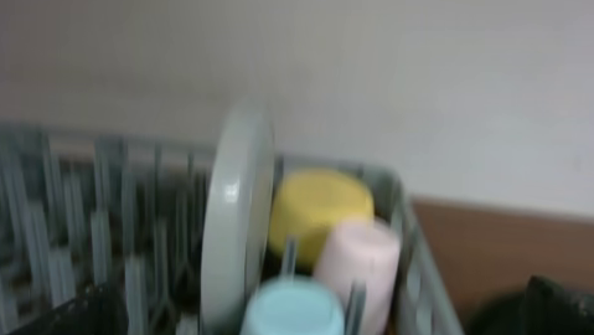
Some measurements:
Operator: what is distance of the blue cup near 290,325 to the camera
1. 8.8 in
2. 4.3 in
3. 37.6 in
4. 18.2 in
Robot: 1. 8.8 in
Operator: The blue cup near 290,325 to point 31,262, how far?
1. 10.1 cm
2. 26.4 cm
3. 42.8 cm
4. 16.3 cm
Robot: 2. 26.4 cm
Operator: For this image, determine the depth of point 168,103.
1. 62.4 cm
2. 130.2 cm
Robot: 1. 62.4 cm
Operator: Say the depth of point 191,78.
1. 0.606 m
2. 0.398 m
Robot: 1. 0.606 m
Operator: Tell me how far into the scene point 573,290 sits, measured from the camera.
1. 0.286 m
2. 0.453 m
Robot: 2. 0.453 m
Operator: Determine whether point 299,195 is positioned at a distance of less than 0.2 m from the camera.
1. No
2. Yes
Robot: 1. No
